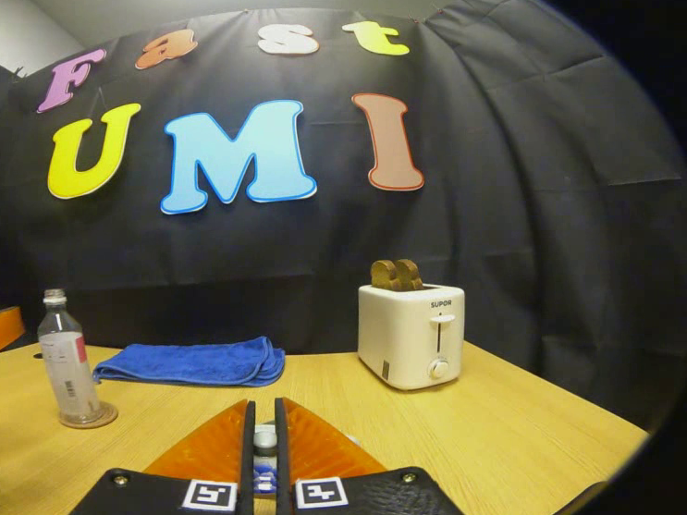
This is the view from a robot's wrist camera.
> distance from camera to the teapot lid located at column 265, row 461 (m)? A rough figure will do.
About 0.08 m.
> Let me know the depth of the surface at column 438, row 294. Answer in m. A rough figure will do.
About 0.40 m from the camera.
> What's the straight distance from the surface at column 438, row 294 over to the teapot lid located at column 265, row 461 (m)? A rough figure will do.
Just about 0.36 m.
